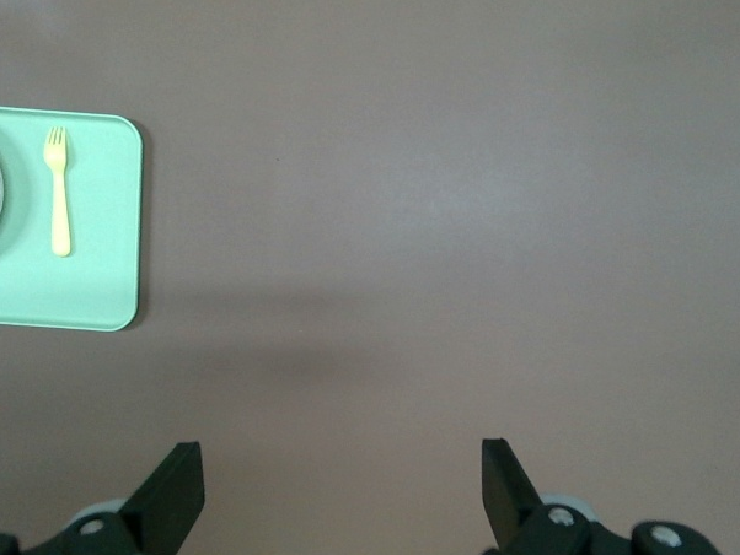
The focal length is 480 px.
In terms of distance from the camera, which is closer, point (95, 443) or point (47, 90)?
point (47, 90)

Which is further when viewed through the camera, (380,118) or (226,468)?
(226,468)

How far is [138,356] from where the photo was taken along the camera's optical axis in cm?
60.8

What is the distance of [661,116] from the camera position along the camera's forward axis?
22.78 inches

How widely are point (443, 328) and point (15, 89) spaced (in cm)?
60.4

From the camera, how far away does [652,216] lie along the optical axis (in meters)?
0.589

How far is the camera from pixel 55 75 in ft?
1.896

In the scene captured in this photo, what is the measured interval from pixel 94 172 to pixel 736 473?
911mm

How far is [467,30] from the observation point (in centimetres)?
57.1

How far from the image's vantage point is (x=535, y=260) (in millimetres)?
595

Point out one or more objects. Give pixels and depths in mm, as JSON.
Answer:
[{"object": "fork", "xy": [59, 189], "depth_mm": 585}]

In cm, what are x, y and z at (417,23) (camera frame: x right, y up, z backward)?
(5.7, 30.8, -57.1)

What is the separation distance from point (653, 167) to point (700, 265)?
13.9cm

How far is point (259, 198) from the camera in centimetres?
59.0

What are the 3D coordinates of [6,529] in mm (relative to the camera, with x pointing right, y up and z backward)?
(-477, -332, -627)

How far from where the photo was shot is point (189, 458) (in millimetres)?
139

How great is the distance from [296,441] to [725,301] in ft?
1.900
